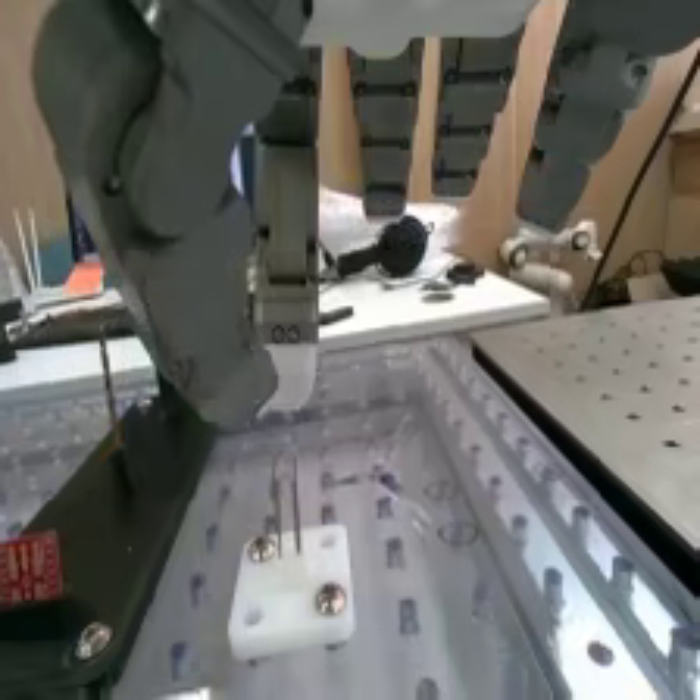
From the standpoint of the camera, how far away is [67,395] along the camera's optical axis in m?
0.622

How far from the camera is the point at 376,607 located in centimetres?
14.1

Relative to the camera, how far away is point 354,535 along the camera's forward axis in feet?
0.563

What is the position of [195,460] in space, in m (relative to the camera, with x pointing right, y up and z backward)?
(-0.084, -0.044, -0.224)

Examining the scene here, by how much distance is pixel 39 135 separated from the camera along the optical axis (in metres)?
2.502

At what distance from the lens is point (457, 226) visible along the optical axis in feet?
3.672

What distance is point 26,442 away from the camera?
0.287m

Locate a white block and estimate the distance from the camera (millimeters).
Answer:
[270,620], 134 millimeters

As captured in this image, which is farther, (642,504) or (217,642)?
(642,504)

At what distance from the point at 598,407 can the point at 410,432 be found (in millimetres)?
105

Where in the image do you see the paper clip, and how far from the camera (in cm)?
[298,507], 18.1 cm

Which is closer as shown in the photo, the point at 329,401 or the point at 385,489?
the point at 385,489

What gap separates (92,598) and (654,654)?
179 millimetres

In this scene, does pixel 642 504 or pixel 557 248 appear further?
pixel 557 248

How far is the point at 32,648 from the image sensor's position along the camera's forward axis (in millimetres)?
137

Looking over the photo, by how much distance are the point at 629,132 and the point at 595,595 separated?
311.3 centimetres

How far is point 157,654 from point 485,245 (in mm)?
2645

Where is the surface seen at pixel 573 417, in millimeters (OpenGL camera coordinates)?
(119, -28, -233)

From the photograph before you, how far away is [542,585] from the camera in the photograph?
141mm
